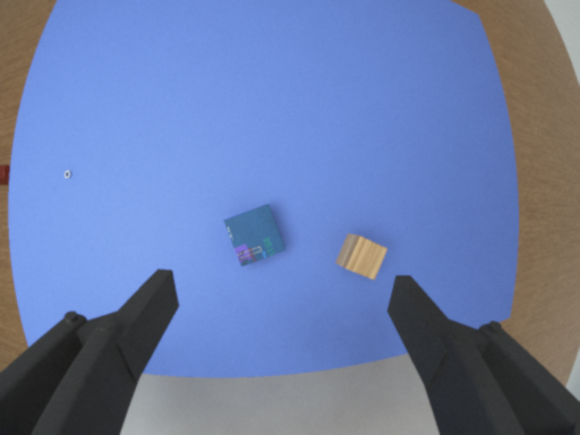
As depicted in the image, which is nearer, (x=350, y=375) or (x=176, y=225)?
(x=176, y=225)

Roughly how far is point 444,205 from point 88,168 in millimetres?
652

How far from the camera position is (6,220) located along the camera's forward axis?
990 mm

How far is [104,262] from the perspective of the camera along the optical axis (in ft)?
1.21

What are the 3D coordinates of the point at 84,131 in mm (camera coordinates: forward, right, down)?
(359, -362, -151)

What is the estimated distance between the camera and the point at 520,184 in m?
1.53

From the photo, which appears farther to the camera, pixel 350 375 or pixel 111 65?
pixel 350 375

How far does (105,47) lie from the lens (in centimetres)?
35.8

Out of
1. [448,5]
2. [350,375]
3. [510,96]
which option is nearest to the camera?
[448,5]

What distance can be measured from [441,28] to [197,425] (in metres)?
1.17

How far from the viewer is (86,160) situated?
0.36 m

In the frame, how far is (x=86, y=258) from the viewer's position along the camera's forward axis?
363mm

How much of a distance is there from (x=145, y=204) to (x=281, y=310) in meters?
0.28

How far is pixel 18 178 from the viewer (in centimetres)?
33.2

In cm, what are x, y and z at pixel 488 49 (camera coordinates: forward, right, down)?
(49.6, 55.2, -46.7)

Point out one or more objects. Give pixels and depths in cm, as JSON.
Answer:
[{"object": "box", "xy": [254, 235], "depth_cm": 37.5}, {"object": "block", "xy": [361, 256], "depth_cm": 37.9}]

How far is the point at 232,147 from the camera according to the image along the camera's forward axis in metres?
0.40

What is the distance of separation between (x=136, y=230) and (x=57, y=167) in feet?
0.69
